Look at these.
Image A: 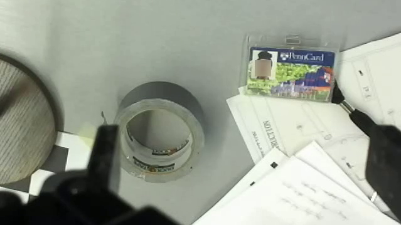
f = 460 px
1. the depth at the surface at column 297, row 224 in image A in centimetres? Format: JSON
{"result_cm": 59.6}
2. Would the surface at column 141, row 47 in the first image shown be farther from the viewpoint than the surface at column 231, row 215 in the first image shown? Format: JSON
{"result": false}
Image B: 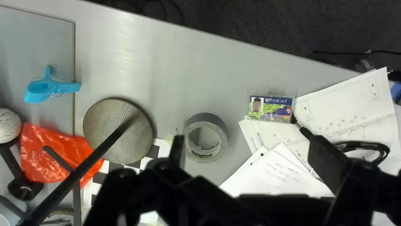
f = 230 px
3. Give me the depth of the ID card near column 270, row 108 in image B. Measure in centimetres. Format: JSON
{"result_cm": 49.6}
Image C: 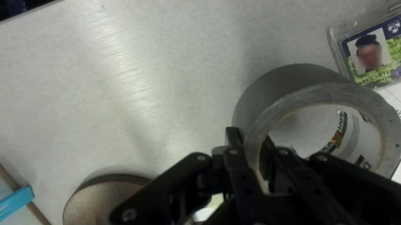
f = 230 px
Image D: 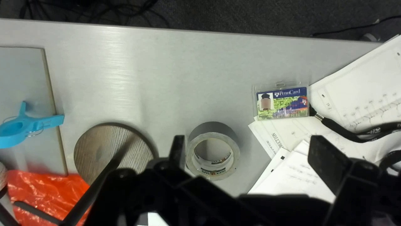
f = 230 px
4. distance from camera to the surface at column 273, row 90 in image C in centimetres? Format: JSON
{"result_cm": 13.9}
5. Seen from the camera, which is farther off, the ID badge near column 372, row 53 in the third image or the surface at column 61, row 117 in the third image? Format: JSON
{"result": "surface at column 61, row 117 in the third image"}
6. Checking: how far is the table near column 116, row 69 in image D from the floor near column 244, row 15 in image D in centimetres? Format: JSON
{"result_cm": 91.3}
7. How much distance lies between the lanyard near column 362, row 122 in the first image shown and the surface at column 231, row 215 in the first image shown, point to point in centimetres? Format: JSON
{"result_cm": 19.2}
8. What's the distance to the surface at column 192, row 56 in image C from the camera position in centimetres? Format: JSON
{"result_cm": 21.1}
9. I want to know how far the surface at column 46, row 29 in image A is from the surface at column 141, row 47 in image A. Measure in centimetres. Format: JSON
{"result_cm": 10.8}
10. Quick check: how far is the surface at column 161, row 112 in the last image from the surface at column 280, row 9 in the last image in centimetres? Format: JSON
{"result_cm": 97.5}
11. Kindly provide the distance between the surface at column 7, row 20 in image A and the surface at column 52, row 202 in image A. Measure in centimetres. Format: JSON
{"result_cm": 43.6}
